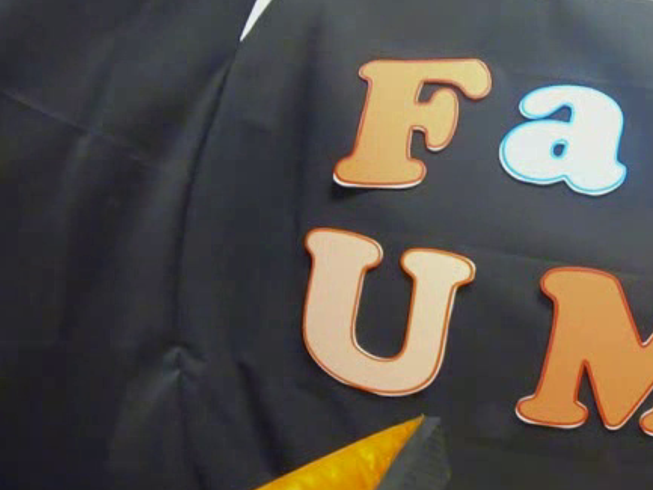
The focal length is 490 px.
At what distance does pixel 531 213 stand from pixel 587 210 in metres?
0.090

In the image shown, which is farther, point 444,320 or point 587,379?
point 444,320

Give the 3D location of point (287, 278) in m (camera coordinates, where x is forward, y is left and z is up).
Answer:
(0.876, 0.074, -0.067)

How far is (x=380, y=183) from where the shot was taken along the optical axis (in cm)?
84.0

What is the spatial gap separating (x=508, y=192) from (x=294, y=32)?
692 mm

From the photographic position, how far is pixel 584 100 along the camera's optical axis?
0.716 meters

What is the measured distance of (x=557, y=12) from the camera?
79.8 cm

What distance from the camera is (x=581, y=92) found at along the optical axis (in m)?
0.722

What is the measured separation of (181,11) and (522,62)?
763mm

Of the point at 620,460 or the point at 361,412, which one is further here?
the point at 361,412

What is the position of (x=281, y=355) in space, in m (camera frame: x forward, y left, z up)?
(0.851, 0.093, -0.217)

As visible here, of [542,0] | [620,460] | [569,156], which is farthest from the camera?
[542,0]

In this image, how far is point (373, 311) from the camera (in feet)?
2.569

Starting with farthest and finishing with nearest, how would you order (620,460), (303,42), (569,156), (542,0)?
(303,42)
(542,0)
(569,156)
(620,460)

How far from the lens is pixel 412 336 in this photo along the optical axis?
0.737 metres

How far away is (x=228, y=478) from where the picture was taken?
845 millimetres

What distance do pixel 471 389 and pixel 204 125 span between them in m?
0.775

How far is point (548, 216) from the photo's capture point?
0.690m

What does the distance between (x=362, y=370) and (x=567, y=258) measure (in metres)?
0.386

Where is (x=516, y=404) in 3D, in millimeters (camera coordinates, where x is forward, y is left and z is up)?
(649, -261, -279)

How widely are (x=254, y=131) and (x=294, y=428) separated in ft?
2.117

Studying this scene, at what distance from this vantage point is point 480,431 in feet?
2.197
